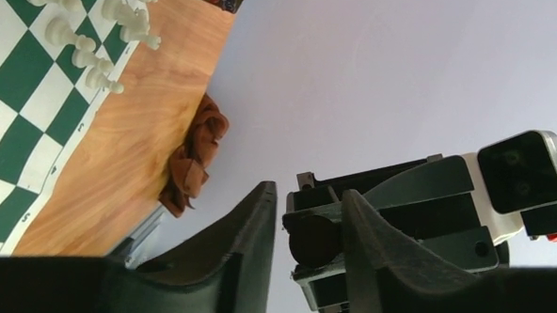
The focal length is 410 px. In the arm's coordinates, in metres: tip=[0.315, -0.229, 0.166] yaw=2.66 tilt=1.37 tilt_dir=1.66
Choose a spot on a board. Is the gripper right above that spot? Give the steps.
Board: at (0, 103)
Where the gripper would land: left of the picture
Error right in the picture ≈ -0.040 m, after correcting for the viewing angle (in raw pixels, the point is right of the landing spot)
Error up in the picture ≈ -0.067 m
Picture right, in the arm's axes = (cos(yaw), sin(yaw)) = (cos(2.66), sin(2.66)) = (-0.886, 0.463)
Picture up, in the arm's axes = (-sin(yaw), cos(yaw)) = (-0.463, -0.886)
Move = error right * picture right + error up * picture up = -0.040 * (-0.886, 0.463) + (-0.067) * (-0.463, -0.886) = (0.066, 0.041) m
Goal = tip + move = (0.315, -0.229) + (0.066, 0.041) = (0.381, -0.188) m
Length of the move = sqrt(0.066^2 + 0.041^2) = 0.078 m
Lined up (within 0.02 m)? 0.078 >= 0.02, so no
